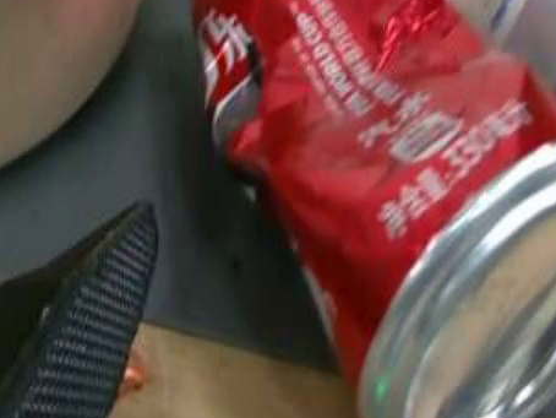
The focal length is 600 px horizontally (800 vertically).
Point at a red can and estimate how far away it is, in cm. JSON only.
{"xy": [443, 197], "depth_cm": 8.7}
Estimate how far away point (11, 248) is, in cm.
13.5
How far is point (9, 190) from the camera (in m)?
0.146
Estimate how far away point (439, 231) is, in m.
0.085
